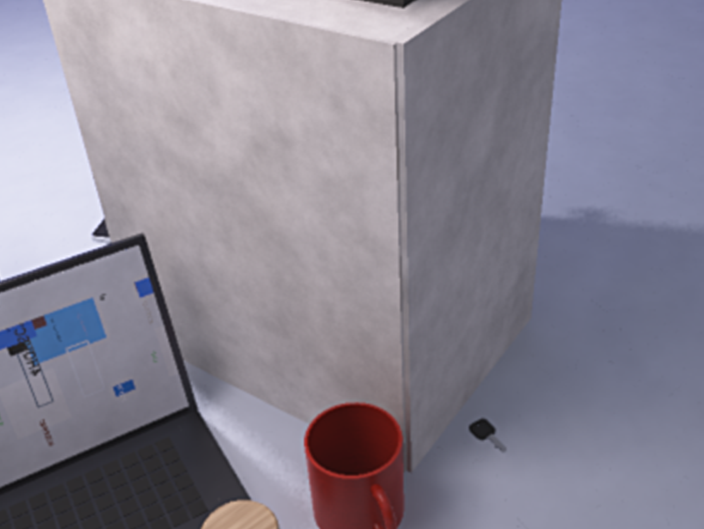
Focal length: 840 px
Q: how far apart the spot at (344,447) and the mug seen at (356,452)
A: approx. 15 mm
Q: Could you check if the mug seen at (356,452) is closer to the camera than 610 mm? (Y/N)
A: N
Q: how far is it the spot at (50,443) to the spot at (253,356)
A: approx. 223 mm
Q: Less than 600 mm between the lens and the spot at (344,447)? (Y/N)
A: N
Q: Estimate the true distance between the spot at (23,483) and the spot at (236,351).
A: approx. 253 mm
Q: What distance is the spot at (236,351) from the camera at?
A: approx. 921 mm
